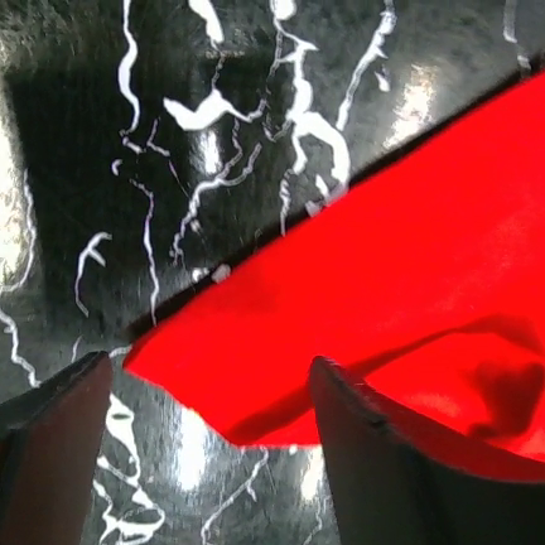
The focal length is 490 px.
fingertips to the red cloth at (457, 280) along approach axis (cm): 3
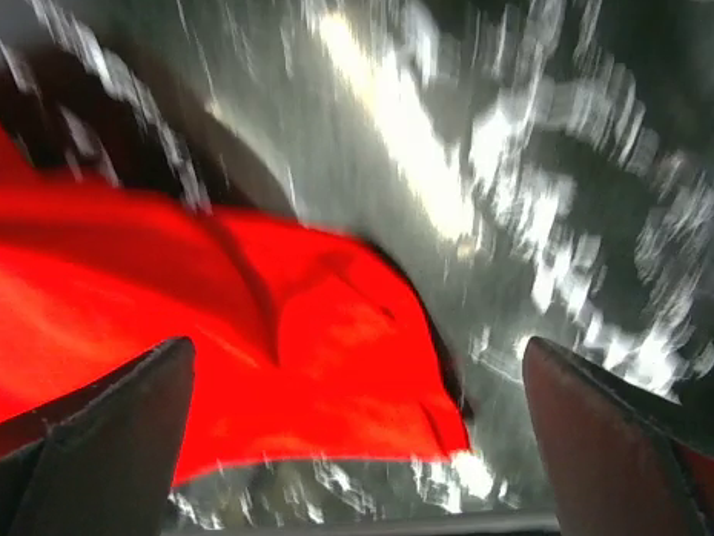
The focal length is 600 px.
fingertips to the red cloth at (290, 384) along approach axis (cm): 6
